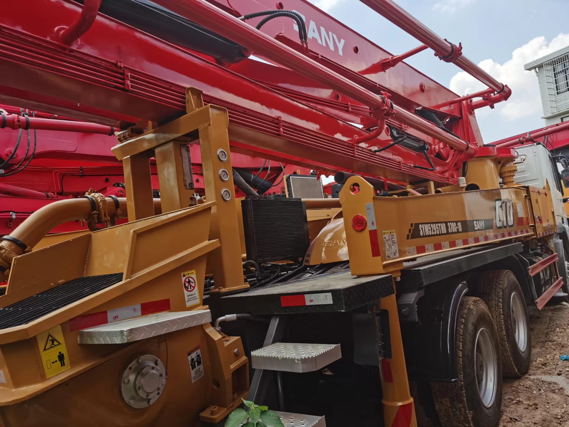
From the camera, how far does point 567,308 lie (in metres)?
6.43

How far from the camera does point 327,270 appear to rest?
3.30 metres

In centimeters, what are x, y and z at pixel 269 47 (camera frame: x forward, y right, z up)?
(271, -10, 107)

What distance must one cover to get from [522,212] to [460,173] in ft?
4.95

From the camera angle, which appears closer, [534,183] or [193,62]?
[193,62]

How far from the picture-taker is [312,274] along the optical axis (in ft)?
10.5

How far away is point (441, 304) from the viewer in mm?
2693

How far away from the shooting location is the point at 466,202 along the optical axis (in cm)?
330

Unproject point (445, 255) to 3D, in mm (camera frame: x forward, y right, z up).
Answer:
(3293, 1253, -327)

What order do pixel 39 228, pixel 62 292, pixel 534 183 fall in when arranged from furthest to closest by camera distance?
pixel 534 183, pixel 39 228, pixel 62 292

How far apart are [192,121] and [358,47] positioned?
289 cm

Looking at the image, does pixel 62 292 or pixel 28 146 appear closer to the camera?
pixel 62 292

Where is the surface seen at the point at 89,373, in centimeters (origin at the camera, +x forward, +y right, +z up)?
(161, -74, -61)

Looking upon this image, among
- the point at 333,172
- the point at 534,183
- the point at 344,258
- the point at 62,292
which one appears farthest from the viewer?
the point at 534,183

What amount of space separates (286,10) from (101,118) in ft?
4.87

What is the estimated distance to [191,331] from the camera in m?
2.01

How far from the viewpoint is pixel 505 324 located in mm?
3641

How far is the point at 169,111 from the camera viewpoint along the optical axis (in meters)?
2.66

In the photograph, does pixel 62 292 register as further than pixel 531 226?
No

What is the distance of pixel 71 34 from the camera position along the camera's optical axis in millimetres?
2068

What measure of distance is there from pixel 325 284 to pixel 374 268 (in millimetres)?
291

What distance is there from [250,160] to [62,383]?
6755mm

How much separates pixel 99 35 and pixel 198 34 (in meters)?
0.83
